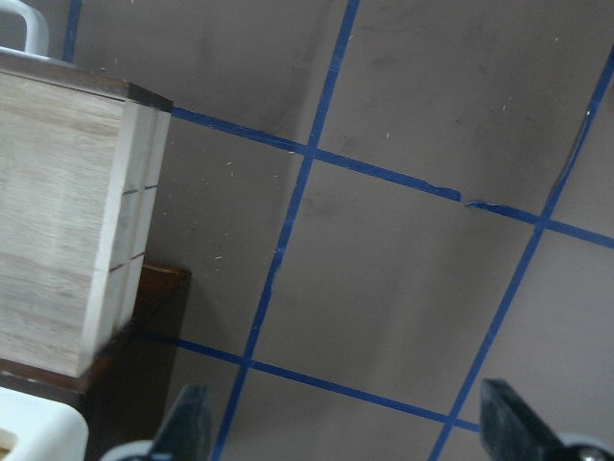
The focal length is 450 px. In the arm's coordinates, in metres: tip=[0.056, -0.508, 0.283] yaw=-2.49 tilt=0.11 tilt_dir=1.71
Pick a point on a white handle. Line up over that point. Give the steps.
White handle: at (36, 31)
Where the gripper would land: (338, 231)
Error right in the image ≈ -0.185 m
Error up in the image ≈ 0.161 m
Image right, in the arm's axes = (cos(yaw), sin(yaw)) = (cos(-2.49), sin(-2.49)) = (-0.795, -0.606)
Image up, in the arm's axes = (-sin(yaw), cos(yaw)) = (0.606, -0.795)
Move = error right × image right + error up × image up = -0.185 × (-0.795, -0.606) + 0.161 × (0.606, -0.795) = (0.245, -0.016) m
Target = tip + move = (0.056, -0.508) + (0.245, -0.016) = (0.301, -0.524) m
Distance to move = √(0.245² + (-0.016)²) = 0.246 m
Lined up before the move (within 0.02 m)? 0.246 ≥ 0.02, so no
